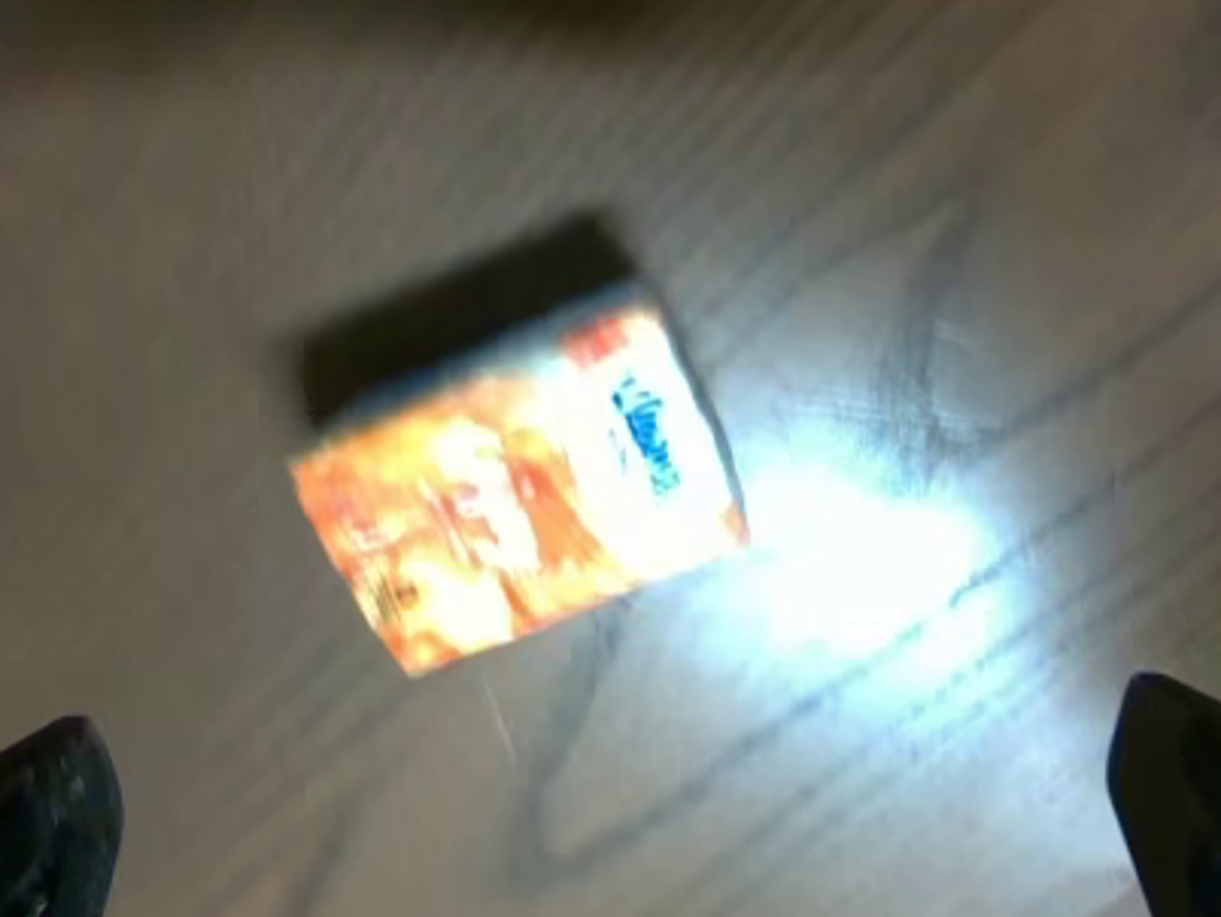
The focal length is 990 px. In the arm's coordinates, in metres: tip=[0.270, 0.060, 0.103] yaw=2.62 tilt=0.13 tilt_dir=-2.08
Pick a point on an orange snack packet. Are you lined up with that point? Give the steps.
Orange snack packet: at (523, 493)
Going straight down, the gripper lands at: (589, 475)
Gap right in the image ~ -0.012 m
Gap up in the image ~ -0.003 m
Image right, in the arm's axes = (cos(yaw), sin(yaw)) = (cos(2.62), sin(2.62)) = (-0.867, 0.498)
Image up, in the arm's axes = (-sin(yaw), cos(yaw)) = (-0.498, -0.867)
Move = gap right * image right + gap up * image up = -0.012 * (-0.867, 0.498) + (-0.003) * (-0.498, -0.867) = (0.012, -0.003) m
Goal = tip + move = (0.270, 0.060) + (0.012, -0.003) = (0.282, 0.057) m
Length of the move = sqrt(0.012**2 + (-0.003)**2) = 0.012 m
Lined up (within 0.02 m)? 0.012 < 0.02, so yes
